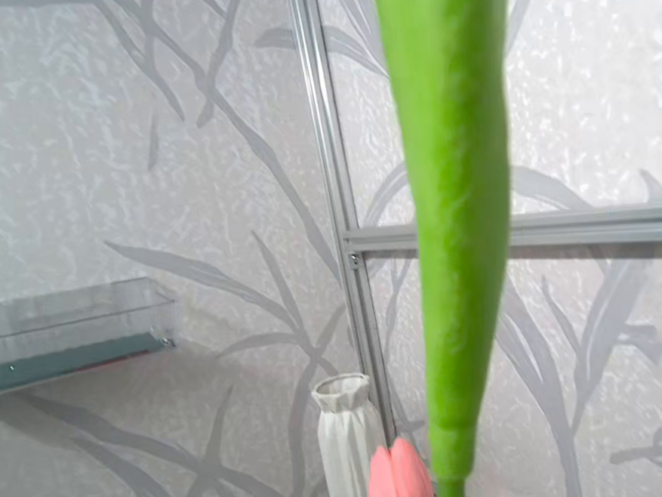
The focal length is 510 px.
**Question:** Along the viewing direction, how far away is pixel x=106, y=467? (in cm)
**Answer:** 72.5

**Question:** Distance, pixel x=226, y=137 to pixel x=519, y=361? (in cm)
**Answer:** 51.6

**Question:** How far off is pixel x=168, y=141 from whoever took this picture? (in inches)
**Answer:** 30.6

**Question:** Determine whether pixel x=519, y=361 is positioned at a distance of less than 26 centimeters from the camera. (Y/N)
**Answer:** N

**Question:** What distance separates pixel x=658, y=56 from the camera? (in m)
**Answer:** 0.412

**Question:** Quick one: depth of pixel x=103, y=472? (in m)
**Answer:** 0.722

